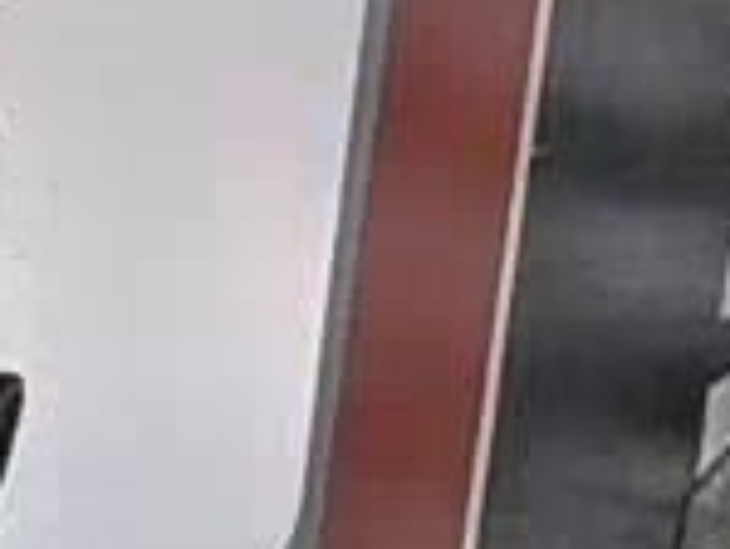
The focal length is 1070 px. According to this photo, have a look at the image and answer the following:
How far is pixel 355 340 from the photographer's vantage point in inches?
90.91

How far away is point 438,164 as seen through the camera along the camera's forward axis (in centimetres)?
253.5

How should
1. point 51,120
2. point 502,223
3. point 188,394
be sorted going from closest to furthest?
1. point 51,120
2. point 188,394
3. point 502,223

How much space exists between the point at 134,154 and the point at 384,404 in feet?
7.143

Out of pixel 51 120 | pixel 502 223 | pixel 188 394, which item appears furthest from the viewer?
pixel 502 223

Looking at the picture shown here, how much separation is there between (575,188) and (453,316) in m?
0.973

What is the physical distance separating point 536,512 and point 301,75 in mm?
3457

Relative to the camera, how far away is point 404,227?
2.425m

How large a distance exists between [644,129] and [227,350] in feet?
13.102

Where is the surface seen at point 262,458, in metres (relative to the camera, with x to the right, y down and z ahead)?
(-0.039, 0.070, 0.419)

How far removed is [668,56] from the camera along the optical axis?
431.1cm

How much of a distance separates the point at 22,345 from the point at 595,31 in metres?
3.339

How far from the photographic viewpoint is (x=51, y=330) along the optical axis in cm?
31.3

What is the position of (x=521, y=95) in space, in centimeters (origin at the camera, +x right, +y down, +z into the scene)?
(44.4, -50.8, 296.6)

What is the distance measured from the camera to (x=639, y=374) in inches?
185.65

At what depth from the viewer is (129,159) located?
12.95 inches

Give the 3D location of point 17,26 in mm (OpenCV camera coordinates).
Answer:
(-93, -66, 283)

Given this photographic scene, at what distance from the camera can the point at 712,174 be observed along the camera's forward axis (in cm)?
549.0

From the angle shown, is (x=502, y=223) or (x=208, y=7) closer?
(x=208, y=7)

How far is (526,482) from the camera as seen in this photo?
11.581ft

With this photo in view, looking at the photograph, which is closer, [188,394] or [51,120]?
[51,120]

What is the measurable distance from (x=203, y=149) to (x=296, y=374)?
11.1 cm
